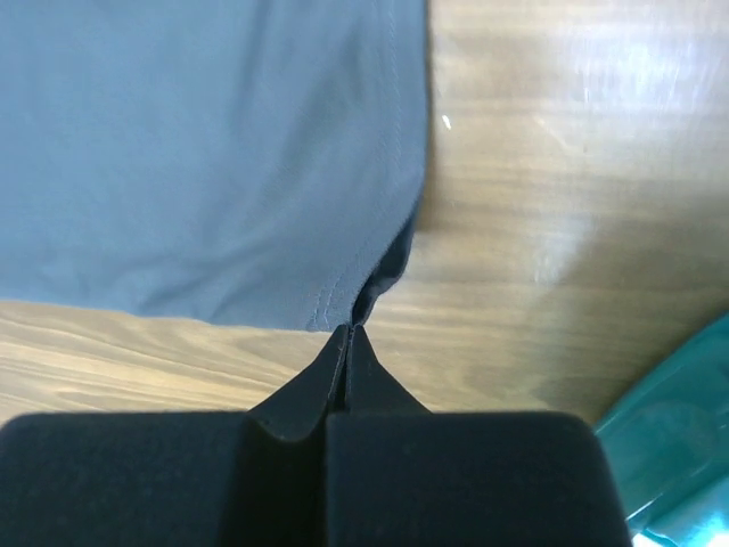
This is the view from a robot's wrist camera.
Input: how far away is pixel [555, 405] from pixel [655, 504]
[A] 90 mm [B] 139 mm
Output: A
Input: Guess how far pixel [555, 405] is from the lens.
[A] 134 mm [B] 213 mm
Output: B
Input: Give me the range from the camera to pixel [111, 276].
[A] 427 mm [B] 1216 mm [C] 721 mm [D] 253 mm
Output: D
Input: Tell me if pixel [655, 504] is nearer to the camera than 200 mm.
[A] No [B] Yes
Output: B
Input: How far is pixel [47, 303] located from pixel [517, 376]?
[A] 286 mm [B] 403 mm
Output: A
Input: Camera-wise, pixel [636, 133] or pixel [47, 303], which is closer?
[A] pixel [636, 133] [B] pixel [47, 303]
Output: A
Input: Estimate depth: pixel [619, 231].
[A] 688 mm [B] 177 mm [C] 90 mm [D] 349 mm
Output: B
